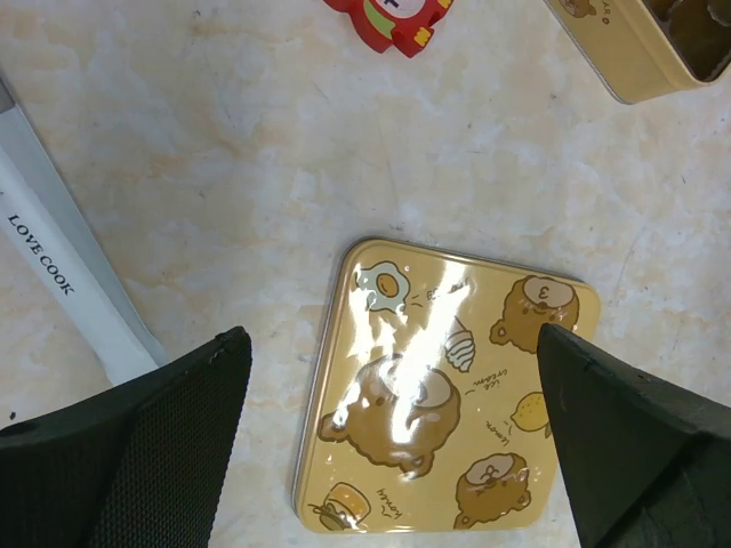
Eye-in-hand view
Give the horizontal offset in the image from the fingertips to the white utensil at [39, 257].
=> 15.5 cm left.
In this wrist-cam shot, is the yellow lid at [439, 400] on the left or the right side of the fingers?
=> Right.
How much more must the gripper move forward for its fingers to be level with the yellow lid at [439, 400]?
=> 5.9 cm.
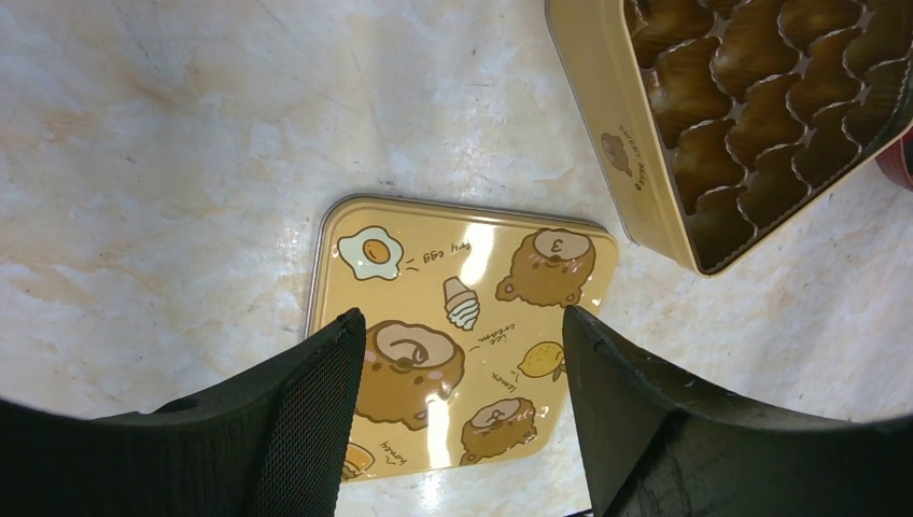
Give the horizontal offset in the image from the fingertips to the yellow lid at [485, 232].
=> 1.1 cm right.
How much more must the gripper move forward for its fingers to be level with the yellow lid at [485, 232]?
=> 9.5 cm.
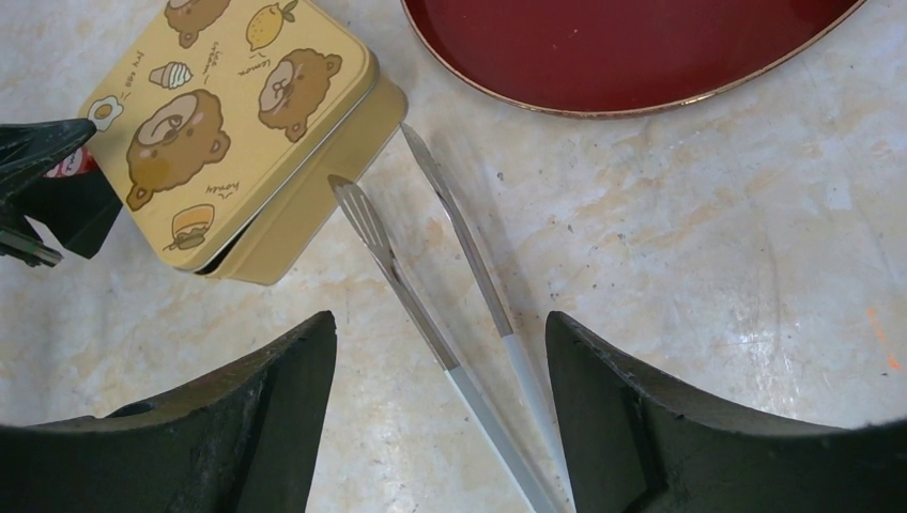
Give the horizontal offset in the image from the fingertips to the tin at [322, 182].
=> 8.2 cm left.
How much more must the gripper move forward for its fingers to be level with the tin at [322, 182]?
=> 15.5 cm.
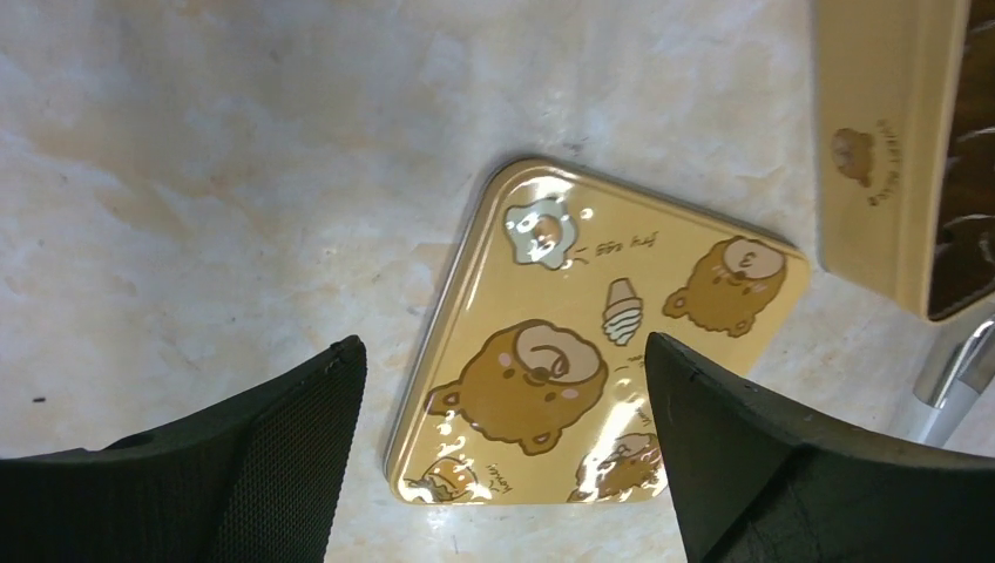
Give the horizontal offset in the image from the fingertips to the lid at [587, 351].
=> 3.9 cm right.
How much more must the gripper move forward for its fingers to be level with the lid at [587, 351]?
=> 5.0 cm.
